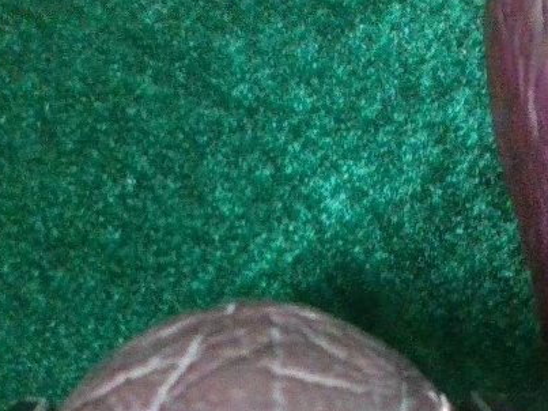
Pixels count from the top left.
what is distance of the spot at (x=310, y=61) to the camera
19.7 centimetres
What's farther from the viewpoint: the spot at (x=291, y=165) or the spot at (x=333, y=404)?
the spot at (x=291, y=165)
Is the spot at (x=151, y=335) nearer the camera than the spot at (x=520, y=310), or is it the reverse?
the spot at (x=151, y=335)
From where this photo was taken, how far away is the spot at (x=429, y=247)?
18.5 centimetres
Find the distance between the spot at (x=388, y=229) and the camera.
18.6 centimetres
Could you tell me how far apart the spot at (x=291, y=165) and the spot at (x=388, y=229) really are?
2.6 centimetres
